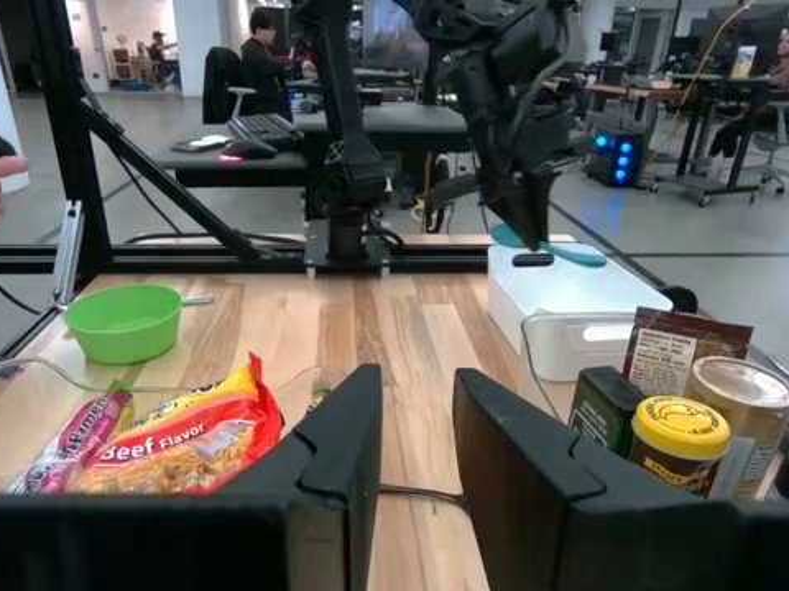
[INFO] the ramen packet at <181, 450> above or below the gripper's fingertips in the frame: below
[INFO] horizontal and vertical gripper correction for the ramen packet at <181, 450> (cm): left by 10.5; down by 11.0
